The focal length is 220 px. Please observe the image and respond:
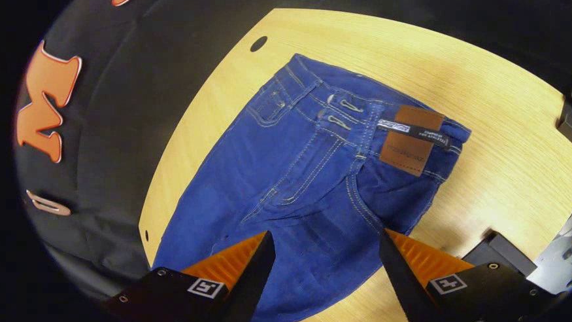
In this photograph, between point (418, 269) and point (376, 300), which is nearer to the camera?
point (418, 269)

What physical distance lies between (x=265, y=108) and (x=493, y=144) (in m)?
0.29

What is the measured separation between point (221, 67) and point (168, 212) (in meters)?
0.47

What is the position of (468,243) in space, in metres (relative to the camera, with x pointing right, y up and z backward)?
(0.144, -0.083, -0.110)

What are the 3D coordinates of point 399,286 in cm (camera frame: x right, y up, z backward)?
(5.6, -7.9, -8.1)

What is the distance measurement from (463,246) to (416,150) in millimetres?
107

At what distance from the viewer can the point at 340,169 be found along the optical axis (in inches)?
7.44

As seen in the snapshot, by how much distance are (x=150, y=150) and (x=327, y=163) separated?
24.56 inches

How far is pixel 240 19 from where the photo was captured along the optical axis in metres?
0.45

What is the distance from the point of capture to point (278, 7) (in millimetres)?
472

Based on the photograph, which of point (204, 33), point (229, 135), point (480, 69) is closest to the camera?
point (480, 69)

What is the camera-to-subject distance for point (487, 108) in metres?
0.12

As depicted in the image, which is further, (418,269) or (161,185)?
(161,185)

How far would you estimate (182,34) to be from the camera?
0.39 m

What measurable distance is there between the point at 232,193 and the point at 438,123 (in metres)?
0.27

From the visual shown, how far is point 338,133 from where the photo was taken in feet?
0.64

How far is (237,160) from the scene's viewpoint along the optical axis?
309mm

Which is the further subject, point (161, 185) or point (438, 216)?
point (161, 185)

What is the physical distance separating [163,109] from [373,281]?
641 mm

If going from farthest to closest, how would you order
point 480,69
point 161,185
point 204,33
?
1. point 161,185
2. point 204,33
3. point 480,69

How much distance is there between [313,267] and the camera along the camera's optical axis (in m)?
0.18

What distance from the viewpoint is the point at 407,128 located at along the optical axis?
139mm

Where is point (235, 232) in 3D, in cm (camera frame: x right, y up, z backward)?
(-7.3, -11.3, -27.3)
